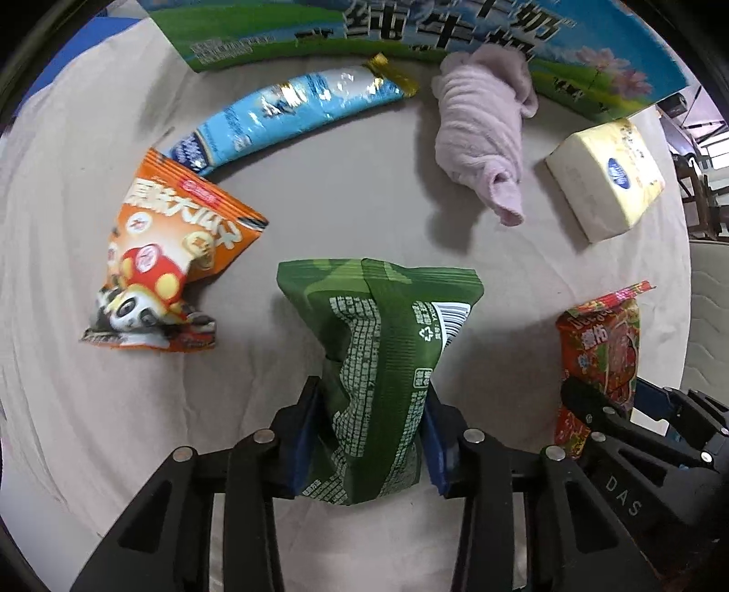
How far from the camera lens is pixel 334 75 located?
104 mm

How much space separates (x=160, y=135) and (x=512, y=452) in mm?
225

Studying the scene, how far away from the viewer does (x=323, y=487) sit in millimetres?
97

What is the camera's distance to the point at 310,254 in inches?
4.56

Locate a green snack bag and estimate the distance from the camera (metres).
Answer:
(382, 345), 0.081 metres

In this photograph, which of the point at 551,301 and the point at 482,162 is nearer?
the point at 482,162

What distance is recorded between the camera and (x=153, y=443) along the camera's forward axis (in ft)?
0.384

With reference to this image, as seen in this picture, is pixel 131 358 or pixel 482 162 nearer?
pixel 482 162

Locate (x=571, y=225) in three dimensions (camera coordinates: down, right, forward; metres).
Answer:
(-0.047, 0.115, 0.120)

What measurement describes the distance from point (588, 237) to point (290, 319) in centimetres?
16.5

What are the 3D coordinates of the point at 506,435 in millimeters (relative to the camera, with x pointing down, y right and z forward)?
(67, 75, 125)

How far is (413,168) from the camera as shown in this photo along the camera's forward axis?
116mm

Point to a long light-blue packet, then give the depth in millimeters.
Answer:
(283, 114), 104 millimeters

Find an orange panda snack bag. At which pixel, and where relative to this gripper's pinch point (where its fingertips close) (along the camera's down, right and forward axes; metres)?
(168, 259), offset (-0.056, -0.083, -0.035)

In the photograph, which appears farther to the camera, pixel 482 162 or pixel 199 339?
pixel 199 339

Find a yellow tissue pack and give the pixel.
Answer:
(606, 178)

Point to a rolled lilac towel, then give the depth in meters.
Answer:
(482, 132), 0.088 meters

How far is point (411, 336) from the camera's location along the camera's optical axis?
0.084 meters

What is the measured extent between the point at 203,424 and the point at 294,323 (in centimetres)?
7.6

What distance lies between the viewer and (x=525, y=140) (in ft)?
0.382

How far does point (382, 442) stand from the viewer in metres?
0.086

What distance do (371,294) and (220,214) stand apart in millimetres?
78
